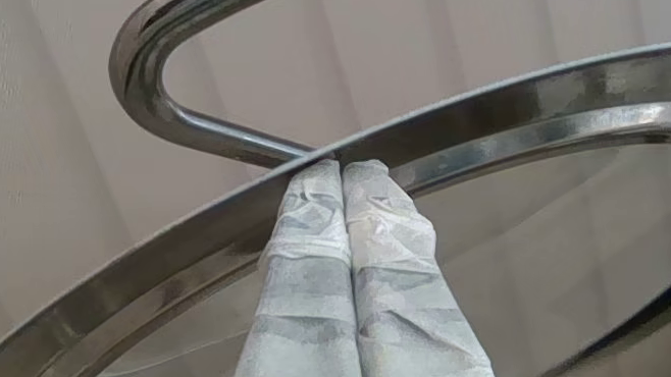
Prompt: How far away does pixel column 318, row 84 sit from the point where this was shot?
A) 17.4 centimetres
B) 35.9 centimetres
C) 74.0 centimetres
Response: B)

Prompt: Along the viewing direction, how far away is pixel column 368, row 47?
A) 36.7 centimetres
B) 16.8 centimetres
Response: A)

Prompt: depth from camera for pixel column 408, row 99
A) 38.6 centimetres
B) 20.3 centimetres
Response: A)

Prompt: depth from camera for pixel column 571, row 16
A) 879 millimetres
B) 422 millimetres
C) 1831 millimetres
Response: B)

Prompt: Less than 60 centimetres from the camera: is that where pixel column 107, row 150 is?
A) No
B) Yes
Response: B)

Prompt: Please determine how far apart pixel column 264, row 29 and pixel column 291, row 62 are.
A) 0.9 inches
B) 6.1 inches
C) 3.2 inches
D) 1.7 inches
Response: A)

